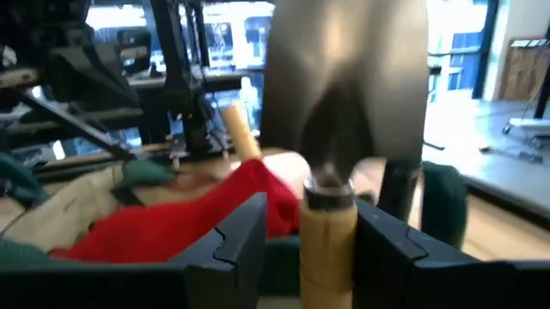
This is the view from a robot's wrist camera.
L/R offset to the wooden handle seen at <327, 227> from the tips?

0.1 inches to the right

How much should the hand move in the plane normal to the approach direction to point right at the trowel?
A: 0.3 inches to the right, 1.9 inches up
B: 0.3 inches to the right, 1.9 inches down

A

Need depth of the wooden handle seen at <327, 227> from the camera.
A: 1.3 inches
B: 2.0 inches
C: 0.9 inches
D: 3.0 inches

D

